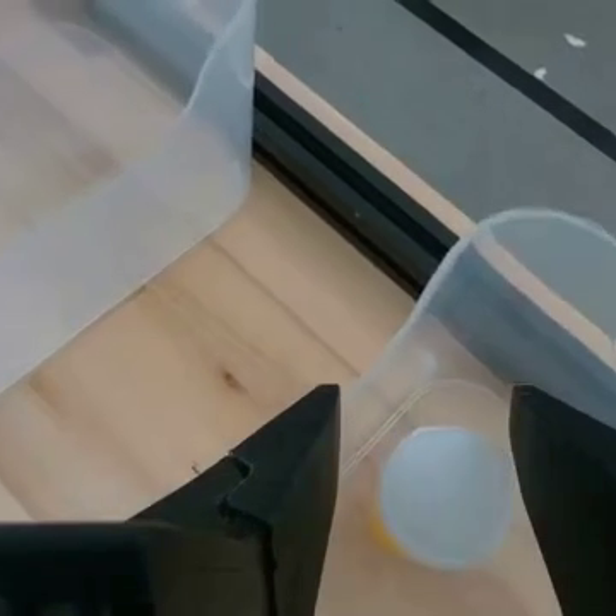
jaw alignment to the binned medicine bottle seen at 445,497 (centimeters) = 1 right, then 4 down
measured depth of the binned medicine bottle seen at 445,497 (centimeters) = 15
